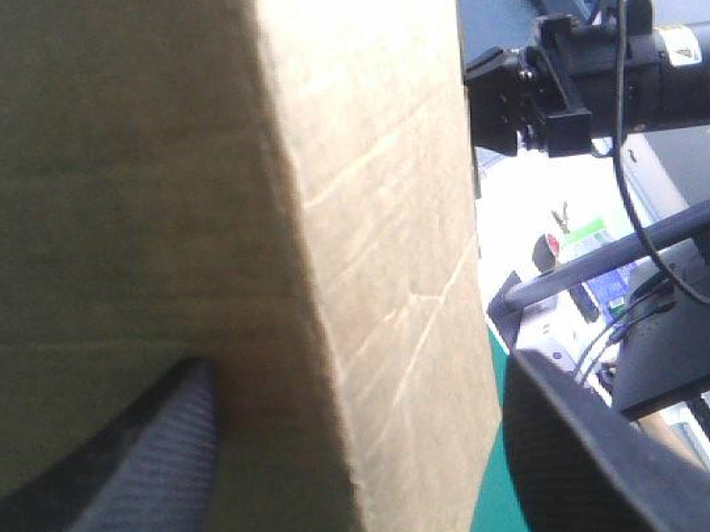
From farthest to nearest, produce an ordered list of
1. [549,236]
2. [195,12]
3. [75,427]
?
[549,236], [75,427], [195,12]

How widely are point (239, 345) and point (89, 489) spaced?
0.042 metres

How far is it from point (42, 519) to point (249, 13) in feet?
0.228

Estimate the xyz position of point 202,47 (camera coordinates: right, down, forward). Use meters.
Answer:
(-0.023, -0.032, 0.094)

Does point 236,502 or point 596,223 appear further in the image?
point 596,223

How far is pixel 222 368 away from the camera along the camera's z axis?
12.0cm

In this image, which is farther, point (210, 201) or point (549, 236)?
point (549, 236)

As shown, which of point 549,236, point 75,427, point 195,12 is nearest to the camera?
point 195,12

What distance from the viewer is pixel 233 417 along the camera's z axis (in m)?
0.124

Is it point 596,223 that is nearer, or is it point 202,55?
point 202,55

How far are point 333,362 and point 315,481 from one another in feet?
0.085

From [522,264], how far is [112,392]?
1267mm

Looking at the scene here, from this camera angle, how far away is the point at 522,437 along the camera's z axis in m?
0.111

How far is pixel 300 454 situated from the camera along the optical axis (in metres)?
0.125

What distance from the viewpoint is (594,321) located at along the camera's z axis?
1261 millimetres

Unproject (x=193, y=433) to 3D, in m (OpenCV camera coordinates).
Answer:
(-0.026, 0.027, 0.107)

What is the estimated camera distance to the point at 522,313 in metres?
1.194

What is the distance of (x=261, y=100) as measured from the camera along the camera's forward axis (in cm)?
9.7

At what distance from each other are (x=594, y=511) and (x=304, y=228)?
5.8 cm

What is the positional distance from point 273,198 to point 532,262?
133.6 cm

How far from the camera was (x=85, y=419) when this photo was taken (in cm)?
13.3

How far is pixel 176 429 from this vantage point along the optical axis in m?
0.099

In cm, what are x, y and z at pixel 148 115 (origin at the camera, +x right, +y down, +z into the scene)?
(-3.2, -2.4, 10.1)
